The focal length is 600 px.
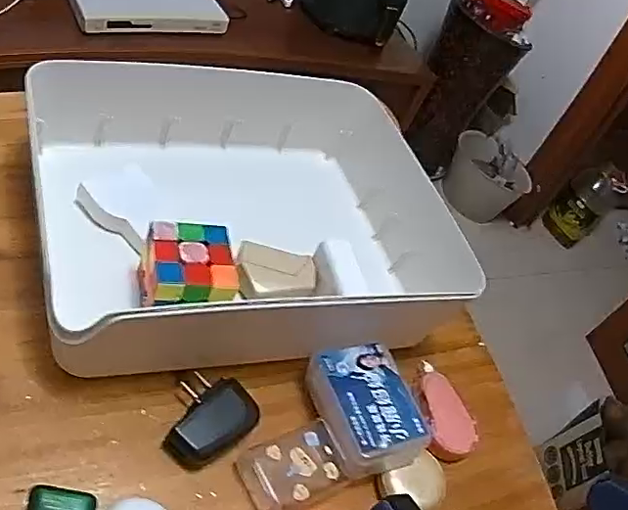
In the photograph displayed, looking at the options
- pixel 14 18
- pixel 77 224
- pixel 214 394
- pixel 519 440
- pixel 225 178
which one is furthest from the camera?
pixel 14 18

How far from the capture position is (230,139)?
1.780ft

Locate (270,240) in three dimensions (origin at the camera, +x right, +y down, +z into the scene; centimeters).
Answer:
(-3.5, -1.2, 49.6)

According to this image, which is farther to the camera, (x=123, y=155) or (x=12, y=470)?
(x=123, y=155)

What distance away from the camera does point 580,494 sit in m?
1.118

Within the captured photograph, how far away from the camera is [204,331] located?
34.3cm

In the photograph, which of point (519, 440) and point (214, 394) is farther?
point (519, 440)

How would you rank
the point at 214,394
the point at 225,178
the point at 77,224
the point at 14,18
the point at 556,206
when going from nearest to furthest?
the point at 214,394
the point at 77,224
the point at 225,178
the point at 14,18
the point at 556,206

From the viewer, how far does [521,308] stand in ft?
5.465

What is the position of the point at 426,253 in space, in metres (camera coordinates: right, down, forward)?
(0.094, -0.003, 0.491)

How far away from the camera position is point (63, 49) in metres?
1.034

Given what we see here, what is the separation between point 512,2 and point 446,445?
1389 mm

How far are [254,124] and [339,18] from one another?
1.000 m

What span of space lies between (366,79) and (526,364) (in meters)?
0.827

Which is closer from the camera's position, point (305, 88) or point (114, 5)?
point (305, 88)

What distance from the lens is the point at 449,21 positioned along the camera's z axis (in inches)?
60.22

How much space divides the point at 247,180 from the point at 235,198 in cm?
2.8

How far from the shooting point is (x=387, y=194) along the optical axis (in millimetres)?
533

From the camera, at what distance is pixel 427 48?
1799mm

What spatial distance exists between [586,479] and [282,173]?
102.0 cm

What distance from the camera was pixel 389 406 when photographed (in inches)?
15.09

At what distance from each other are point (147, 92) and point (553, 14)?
157.4cm

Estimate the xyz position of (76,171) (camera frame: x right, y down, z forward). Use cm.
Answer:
(-18.9, -7.1, 46.0)
